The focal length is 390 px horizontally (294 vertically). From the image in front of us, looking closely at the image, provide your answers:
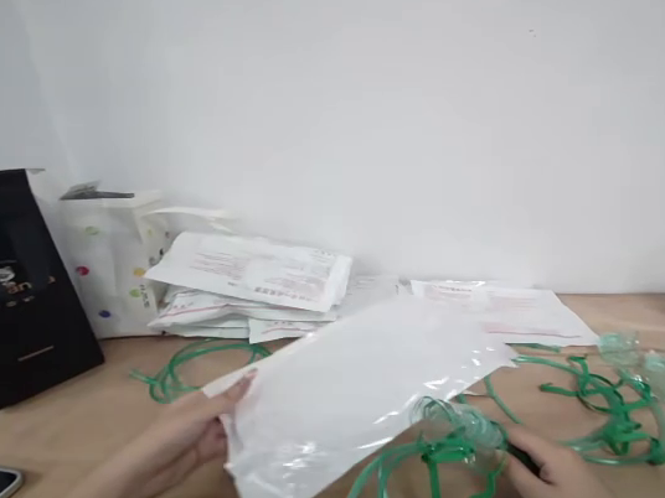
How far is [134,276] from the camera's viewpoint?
1.873 feet

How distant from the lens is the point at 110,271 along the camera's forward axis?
22.25 inches

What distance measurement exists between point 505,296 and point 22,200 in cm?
65.8

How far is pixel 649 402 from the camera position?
405 millimetres

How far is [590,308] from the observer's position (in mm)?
598

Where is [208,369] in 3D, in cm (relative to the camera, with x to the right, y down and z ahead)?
(-15.0, 19.5, 52.9)

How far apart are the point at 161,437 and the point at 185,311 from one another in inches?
9.64

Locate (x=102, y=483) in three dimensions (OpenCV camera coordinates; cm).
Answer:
(-14.7, 20.0, 29.7)

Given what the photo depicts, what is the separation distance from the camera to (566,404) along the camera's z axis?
1.370ft

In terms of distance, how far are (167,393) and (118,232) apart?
269 millimetres

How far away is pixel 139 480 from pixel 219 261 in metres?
0.31

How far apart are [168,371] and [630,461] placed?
0.50m

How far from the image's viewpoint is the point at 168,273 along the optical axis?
548mm

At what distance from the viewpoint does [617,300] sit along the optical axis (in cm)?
61.5

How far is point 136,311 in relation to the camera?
58.9 centimetres

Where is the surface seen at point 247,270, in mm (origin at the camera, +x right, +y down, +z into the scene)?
(-112, 35, 554)

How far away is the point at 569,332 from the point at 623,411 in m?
0.16

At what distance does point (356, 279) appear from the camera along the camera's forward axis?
2.120 feet
